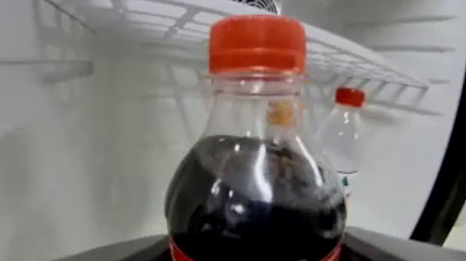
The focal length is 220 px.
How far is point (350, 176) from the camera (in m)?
0.220
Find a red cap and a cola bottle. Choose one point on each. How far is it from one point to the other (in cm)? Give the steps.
Red cap: at (241, 41), depth ≈ 6.7 cm
Cola bottle: at (254, 203), depth ≈ 6.2 cm
Gap in the image plane ≈ 5.0 cm
Depth gap = 6.7 - 6.2 = 0.5 cm
Distance = √(gap in the image plane² + depth gap²) = √(5.0² + 0.5²) = 5.0 cm
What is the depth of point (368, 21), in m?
0.294
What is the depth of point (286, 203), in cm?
6.3
